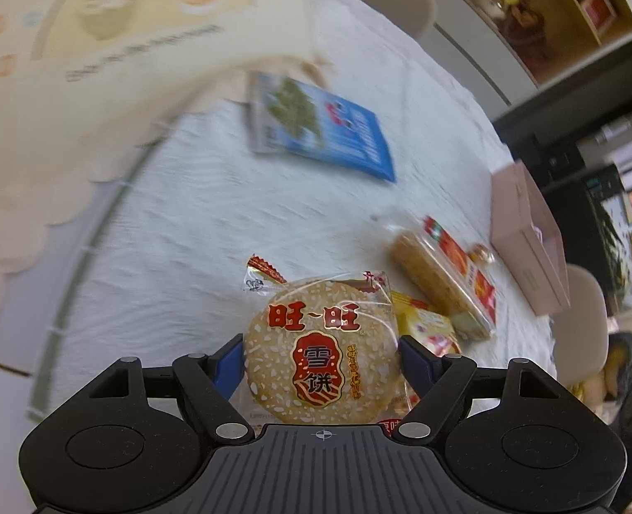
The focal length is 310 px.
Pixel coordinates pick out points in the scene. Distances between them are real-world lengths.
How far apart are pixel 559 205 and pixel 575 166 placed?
0.338 meters

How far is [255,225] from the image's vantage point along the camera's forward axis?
192 millimetres

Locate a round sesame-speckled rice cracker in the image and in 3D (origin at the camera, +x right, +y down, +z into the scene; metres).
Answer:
(322, 353), at (0.002, 0.039, 0.121)

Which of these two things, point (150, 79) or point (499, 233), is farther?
point (499, 233)

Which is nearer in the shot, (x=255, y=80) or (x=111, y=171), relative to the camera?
(x=111, y=171)

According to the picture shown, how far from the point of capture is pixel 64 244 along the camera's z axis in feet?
0.411

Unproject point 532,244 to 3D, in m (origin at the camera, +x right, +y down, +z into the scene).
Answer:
(0.301, -0.019, 0.353)

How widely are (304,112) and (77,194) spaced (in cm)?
18.1

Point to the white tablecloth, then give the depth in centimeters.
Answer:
(189, 249), 16.4 centimeters

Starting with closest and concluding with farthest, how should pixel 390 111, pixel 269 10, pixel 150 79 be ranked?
pixel 150 79, pixel 269 10, pixel 390 111

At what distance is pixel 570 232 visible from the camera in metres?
1.618

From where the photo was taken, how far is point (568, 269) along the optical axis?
715 millimetres

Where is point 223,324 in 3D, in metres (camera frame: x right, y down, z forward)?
(-0.051, 0.037, 0.162)

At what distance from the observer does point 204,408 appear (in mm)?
67

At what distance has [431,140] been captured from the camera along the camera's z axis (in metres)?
0.379

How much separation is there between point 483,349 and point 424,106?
0.353 m

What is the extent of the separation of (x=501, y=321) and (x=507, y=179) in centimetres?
25.5

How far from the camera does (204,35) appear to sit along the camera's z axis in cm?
16.3

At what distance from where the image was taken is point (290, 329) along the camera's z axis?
12.6cm
